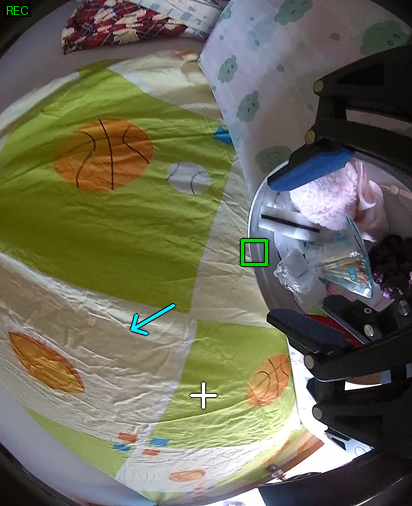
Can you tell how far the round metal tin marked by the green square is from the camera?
28.3 centimetres
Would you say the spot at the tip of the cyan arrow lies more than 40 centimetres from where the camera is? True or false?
false
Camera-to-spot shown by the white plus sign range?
28.8 centimetres
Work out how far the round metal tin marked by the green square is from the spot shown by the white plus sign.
27.9 centimetres
